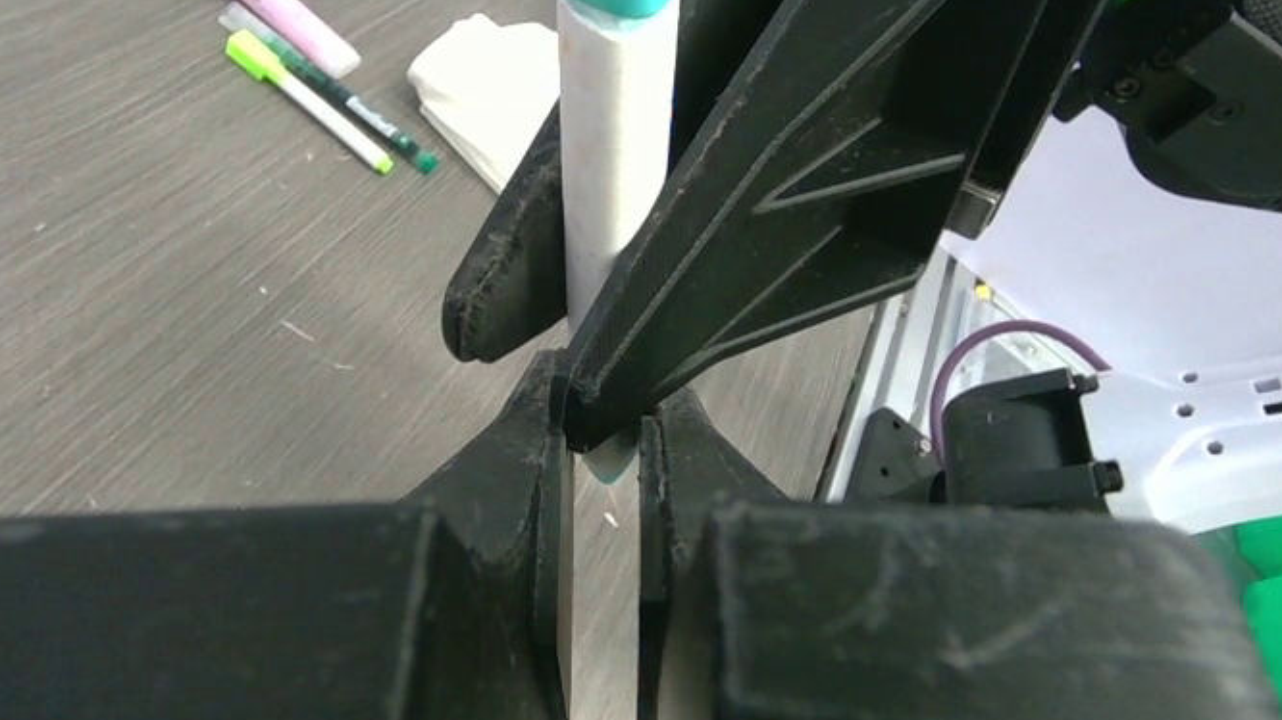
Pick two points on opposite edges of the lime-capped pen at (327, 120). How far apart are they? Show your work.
Real size ≈ 10.8 cm
Opposite edges: (231, 36), (387, 173)
Apparent size = √((387 − 231)² + (173 − 36)²) = 208 px
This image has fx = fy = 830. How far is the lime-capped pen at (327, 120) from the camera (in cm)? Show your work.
Depth = focal length × real size / apparent size = 830 × 10.8 / 208 = 43.1 cm
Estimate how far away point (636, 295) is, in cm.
10.4
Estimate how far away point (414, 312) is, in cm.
41.0
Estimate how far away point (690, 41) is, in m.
0.117
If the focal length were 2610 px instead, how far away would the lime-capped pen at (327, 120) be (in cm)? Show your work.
Depth = focal length × real size / apparent size = 2610 × 10.8 / 208 = 135.5 cm
